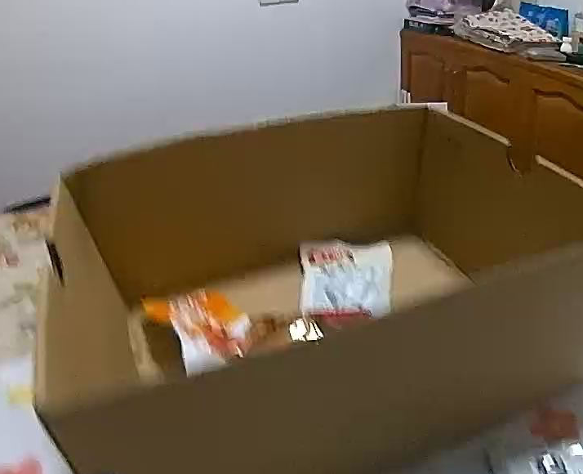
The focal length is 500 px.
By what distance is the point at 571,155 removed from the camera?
1460mm

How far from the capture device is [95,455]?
15.6cm

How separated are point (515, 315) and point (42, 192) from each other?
6.739 ft

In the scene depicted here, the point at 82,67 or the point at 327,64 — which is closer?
the point at 82,67

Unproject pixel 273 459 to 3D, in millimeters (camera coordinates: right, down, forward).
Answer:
(-8, 91, 193)

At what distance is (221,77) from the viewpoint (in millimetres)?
2015

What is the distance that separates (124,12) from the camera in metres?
1.726

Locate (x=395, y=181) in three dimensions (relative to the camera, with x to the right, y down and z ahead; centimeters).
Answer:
(9.0, -5.0, 43.3)

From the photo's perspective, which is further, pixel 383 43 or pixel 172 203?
pixel 383 43

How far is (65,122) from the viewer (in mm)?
1823

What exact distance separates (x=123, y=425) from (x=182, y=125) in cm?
200.4

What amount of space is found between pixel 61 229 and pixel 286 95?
1.995 m

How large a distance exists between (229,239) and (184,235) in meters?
0.038

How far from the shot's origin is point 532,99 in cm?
156.9

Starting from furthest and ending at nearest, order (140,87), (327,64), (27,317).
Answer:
(327,64)
(140,87)
(27,317)

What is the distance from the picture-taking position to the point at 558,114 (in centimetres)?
147.3

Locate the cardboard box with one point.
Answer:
(336,400)

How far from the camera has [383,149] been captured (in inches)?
16.34
